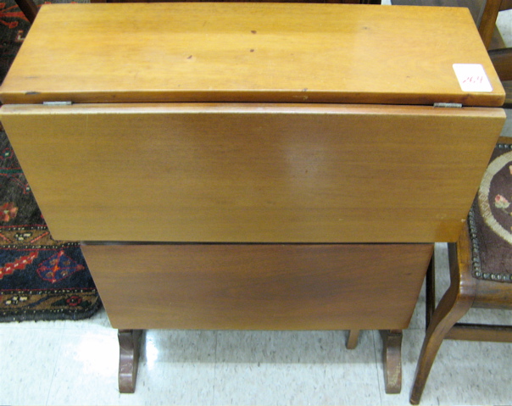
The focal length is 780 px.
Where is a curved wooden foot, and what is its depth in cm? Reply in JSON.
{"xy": [128, 358], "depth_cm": 139.9}
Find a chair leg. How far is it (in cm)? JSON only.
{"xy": [430, 291], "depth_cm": 136.2}
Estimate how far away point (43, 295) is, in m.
1.515
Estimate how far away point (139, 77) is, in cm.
103.4
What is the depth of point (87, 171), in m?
1.076
